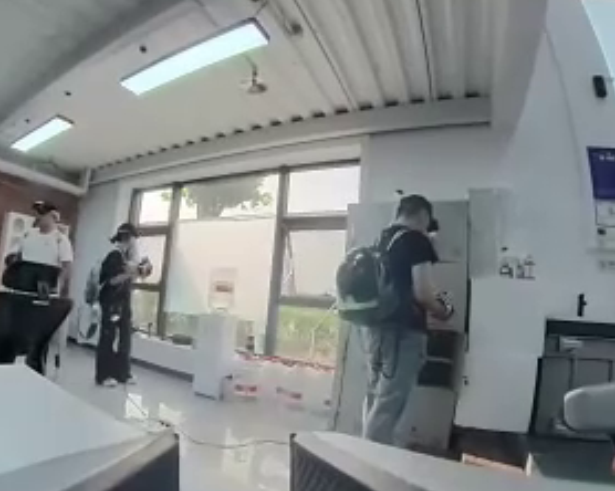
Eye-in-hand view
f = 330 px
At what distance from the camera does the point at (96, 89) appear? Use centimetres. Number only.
258.4
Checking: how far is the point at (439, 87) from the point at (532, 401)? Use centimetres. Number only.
247.0
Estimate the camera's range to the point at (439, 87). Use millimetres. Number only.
2746
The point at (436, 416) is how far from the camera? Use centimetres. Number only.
215.6
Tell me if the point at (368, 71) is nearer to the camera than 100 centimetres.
No
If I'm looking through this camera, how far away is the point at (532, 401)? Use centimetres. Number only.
189.8
